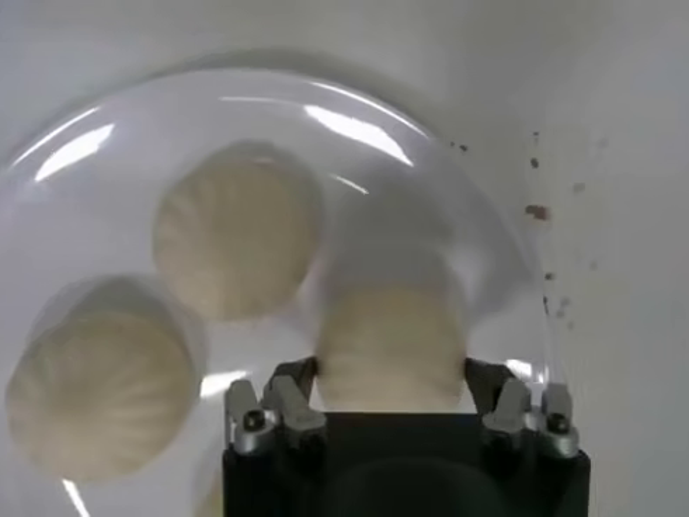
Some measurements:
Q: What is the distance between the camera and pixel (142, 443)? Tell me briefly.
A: About 231 millimeters.
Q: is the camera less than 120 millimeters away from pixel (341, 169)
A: no
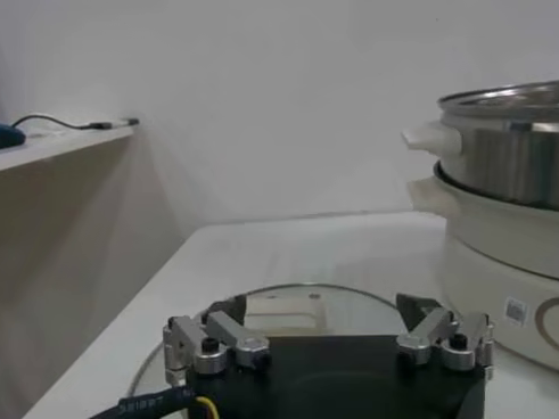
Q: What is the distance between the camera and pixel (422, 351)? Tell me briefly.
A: About 153 millimeters.
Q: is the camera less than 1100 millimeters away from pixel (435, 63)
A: yes
